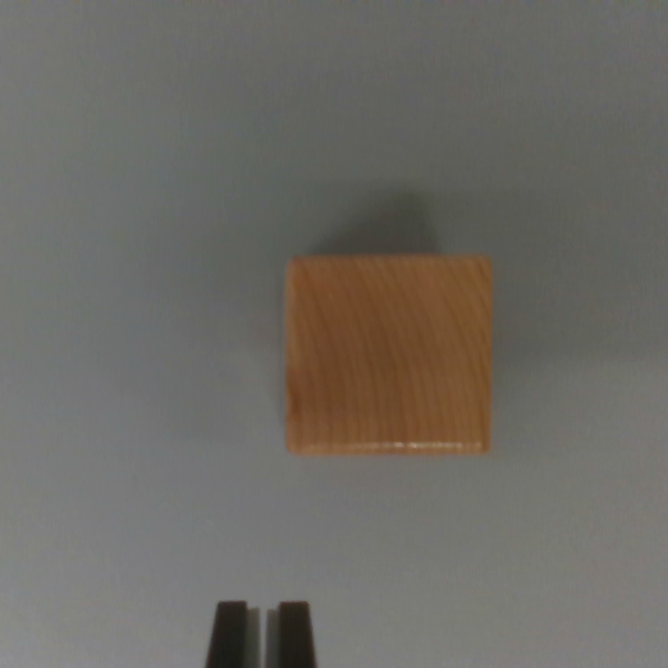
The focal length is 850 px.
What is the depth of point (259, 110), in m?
0.23
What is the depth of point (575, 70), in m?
0.23
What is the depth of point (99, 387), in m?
0.23
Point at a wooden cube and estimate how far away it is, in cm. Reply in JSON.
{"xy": [387, 355], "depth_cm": 18.1}
